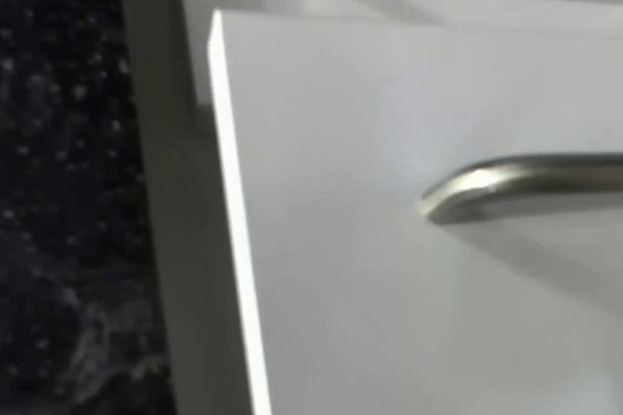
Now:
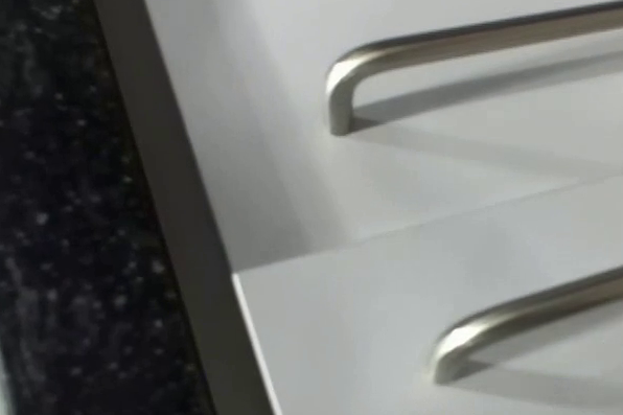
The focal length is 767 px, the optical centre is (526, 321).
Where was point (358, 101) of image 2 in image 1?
out of view
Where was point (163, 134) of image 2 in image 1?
out of view
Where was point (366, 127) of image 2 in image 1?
out of view
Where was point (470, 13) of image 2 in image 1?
out of view
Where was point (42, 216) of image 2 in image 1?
out of view
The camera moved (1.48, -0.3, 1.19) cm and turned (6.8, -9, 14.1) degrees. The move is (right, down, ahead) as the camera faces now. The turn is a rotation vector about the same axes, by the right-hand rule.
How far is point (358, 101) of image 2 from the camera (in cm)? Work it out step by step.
Same point in image 1: out of view, so can't triangulate
Depth by eye ≈ 21.6 cm
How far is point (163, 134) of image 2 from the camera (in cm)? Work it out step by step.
Same point in image 1: out of view, so can't triangulate
Depth by eye ≈ 19.6 cm
